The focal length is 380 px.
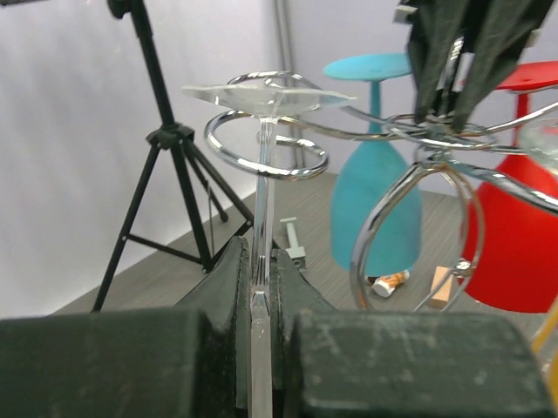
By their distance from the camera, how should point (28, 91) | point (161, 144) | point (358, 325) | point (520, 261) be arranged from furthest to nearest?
point (28, 91) → point (161, 144) → point (520, 261) → point (358, 325)

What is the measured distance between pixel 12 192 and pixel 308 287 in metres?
0.64

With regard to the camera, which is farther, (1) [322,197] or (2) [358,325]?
(1) [322,197]

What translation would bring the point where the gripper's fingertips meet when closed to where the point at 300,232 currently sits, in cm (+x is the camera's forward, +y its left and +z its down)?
(60.0, -4.8, 2.9)

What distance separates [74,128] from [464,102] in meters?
0.63

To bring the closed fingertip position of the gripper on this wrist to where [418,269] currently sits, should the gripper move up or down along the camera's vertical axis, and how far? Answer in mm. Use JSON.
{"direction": "down", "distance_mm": 78}

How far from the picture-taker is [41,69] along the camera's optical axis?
57.4 centimetres

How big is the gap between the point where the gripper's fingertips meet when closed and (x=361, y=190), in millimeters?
159

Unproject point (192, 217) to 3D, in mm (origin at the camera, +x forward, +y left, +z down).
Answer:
(598, 138, 13)

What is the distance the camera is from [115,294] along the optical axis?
25.76 inches

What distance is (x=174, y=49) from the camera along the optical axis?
73.6cm

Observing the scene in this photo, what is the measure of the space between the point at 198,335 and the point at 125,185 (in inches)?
28.97

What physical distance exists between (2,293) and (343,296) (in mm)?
542

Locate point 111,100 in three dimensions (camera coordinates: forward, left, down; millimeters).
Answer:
(663, 299, -193)

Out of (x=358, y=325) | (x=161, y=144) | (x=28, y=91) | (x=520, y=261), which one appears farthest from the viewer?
(x=28, y=91)

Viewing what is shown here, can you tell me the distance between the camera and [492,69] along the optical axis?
0.19 m

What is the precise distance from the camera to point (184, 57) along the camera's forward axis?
2.483 feet

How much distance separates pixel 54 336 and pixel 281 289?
0.07 m

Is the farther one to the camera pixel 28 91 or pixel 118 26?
pixel 118 26

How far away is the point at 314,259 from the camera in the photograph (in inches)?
26.31

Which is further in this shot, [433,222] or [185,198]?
[433,222]

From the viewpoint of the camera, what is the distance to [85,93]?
2.059 ft

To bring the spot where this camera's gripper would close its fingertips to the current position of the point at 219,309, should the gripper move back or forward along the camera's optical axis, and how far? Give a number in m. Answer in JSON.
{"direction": "back", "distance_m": 0.068}

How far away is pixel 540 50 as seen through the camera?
0.63 meters

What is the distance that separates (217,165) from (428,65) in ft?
2.38

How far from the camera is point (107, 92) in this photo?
657 mm

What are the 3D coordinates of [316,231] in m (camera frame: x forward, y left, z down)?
(0.745, -0.074, 0.044)
